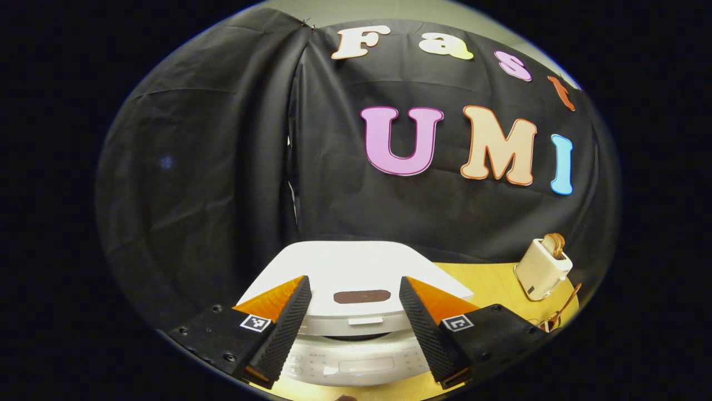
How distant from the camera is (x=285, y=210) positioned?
674 mm

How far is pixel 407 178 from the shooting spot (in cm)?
59.7

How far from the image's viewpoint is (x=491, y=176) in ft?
1.56

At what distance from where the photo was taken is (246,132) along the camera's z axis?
1.435ft

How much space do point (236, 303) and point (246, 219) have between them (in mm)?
335

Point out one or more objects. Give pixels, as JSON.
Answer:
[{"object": "cooker", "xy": [356, 289]}, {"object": "button", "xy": [365, 320]}]

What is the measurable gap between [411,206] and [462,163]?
25.4 centimetres

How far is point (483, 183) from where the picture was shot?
19.54 inches

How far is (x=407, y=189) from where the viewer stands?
608 millimetres

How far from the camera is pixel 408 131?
1.807 feet

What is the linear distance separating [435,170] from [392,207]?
21.8cm

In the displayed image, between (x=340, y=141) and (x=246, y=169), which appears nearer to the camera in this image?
(x=246, y=169)

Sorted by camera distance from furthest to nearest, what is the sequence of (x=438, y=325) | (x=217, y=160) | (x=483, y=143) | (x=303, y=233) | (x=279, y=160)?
(x=303, y=233)
(x=279, y=160)
(x=483, y=143)
(x=217, y=160)
(x=438, y=325)

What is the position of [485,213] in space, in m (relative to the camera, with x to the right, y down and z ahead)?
(0.479, 0.035, 0.528)

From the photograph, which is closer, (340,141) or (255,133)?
(255,133)

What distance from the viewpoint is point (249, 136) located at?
1.501 ft

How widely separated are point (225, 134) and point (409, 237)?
74.1 centimetres

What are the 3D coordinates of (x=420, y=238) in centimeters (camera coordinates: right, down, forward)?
(25.4, 14.8, 65.1)
